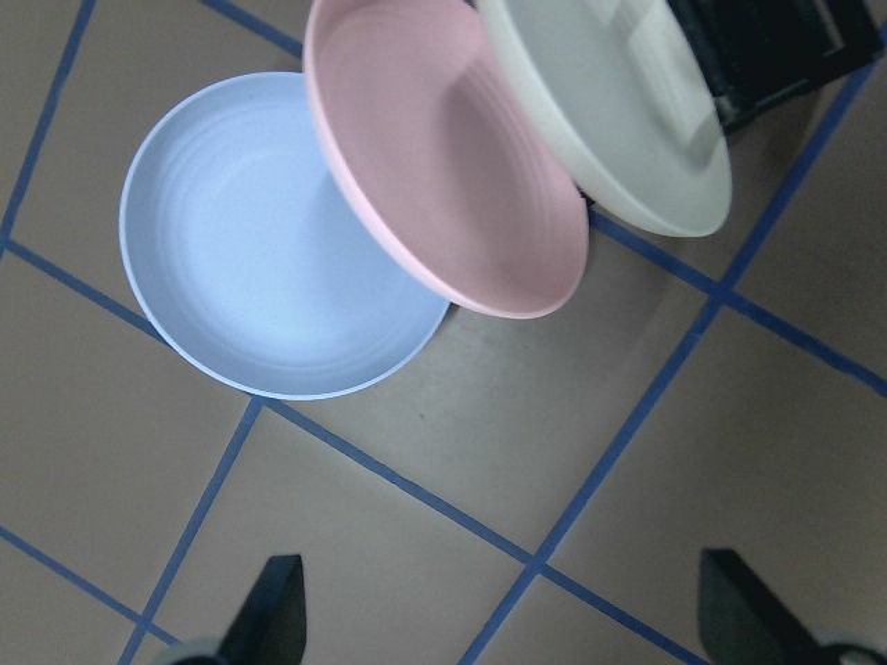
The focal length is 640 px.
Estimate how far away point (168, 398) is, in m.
0.504
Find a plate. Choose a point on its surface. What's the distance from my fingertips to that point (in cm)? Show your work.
Where the fingertips would meet: at (497, 565), depth ≈ 16.0 cm
Plate: at (257, 273), depth ≈ 43.1 cm
Forward = object depth - fingertip depth = 43.1 - 16.0 = 27.1 cm
Right of the fingertips ≈ -14.0 cm
Down from the fingertips ≈ -9.9 cm
Straight-line distance = √(forward² + right² + down²) = √(27.1² + (-14.0)² + (-9.9)²) = 32.1 cm
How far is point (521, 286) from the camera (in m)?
0.346
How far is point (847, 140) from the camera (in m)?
0.401
